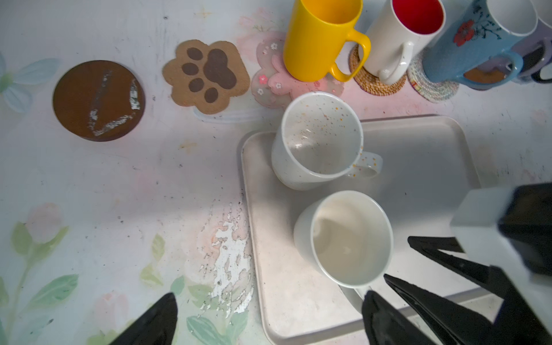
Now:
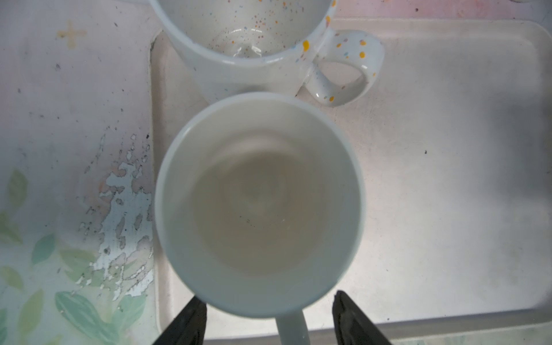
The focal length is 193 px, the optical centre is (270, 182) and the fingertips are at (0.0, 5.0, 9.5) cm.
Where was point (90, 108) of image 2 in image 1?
[202, 189]
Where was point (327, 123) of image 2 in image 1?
[377, 205]
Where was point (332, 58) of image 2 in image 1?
[359, 165]
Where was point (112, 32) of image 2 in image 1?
[212, 142]
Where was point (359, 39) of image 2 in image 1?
[372, 157]
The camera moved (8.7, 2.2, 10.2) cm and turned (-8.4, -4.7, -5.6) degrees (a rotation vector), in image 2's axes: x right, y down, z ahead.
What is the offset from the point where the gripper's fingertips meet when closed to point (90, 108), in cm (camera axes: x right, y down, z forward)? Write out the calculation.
Match in image 1: (202, 189)
Lens distortion: small
With the camera's turn undone = (202, 189) rotated by (8.4, 4.7, 5.6) degrees = (220, 155)
Shift in x = 220 - 90 = 130 px
Pixels from centre = 220 - 270 = -50 px
Depth = (focal length × move right - pixels from centre × move ahead) / shift = (193 × 8.7 - (-50) × 10.2) / 130 = (1679.1 - (-510)) / 130 = 2189.1 / 130 = 16.8 cm
Right of the camera ≈ -15.6 cm
Down from the camera ≈ -6.1 cm
From the fingertips = (right, down, depth) - fingertips = (-15.6, -6.1, 16.8) - (0.0, 5.0, 9.5) = (-15.6, -11.1, 7.3) cm
If I closed now, would that point be between the fingertips? no
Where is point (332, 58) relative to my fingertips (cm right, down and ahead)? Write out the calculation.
Match in image 1: (359, 165)
Lens distortion: small
With the camera's turn undone = (359, 165) rotated by (8.4, 4.7, 5.6) degrees = (384, 145)
Shift in y = 145 - 58 = 87 px
Pixels from centre = 145 - 182 = -37 px
Depth = (focal length × move down - pixels from centre × move ahead) / shift = (193 × 2.2 - (-37) × 10.2) / 87 = (424.6 - (-377.4)) / 87 = 802 / 87 = 9.2 cm
Right of the camera ≈ 3.0 cm
Down from the camera ≈ -5.6 cm
From the fingertips = (right, down, depth) - fingertips = (3.0, -5.6, 9.2) - (0.0, 5.0, 9.5) = (3.0, -10.6, -0.3) cm
If I closed now, would that point be between the fingertips? no
